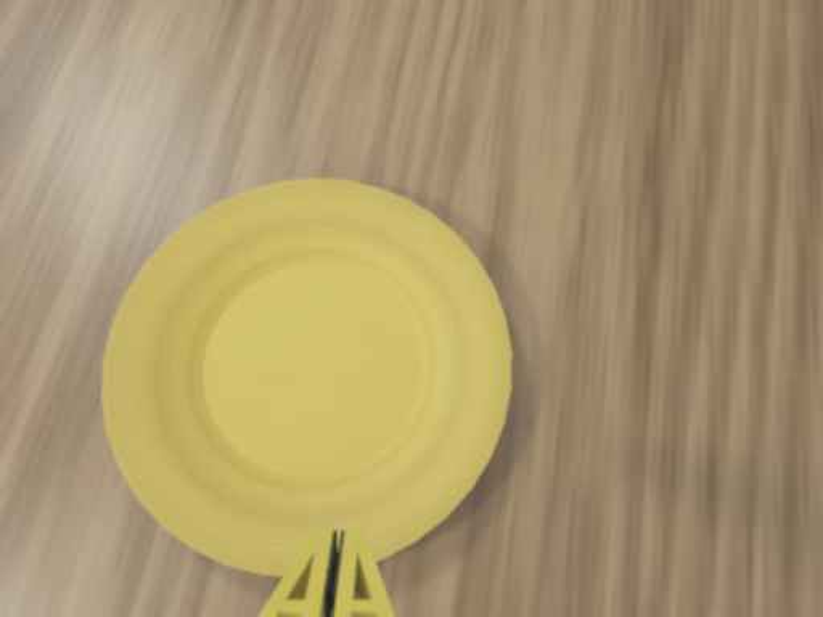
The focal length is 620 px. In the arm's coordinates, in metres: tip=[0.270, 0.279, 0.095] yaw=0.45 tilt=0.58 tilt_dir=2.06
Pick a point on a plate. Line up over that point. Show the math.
Plate: pixel (306, 373)
Spot straight below the gripper: (362, 539)
Error right in the image ≈ -0.025 m
Error up in the image ≈ 0.062 m
Image right, in the arm's axes = (cos(yaw), sin(yaw)) = (cos(0.45), sin(0.45)) = (0.900, 0.435)
Image up, in the arm's axes = (-sin(yaw), cos(yaw)) = (-0.435, 0.900)
Move = error right · image right + error up · image up = -0.025 · (0.900, 0.435) + 0.062 · (-0.435, 0.900) = (-0.049, 0.045) m
Goal = tip + move = (0.270, 0.279) + (-0.049, 0.045) = (0.221, 0.324) m
Distance to move = √((-0.049)² + 0.045²) = 0.067 m
Lined up to begin with (within 0.02 m)? 0.067 ≥ 0.02, so no
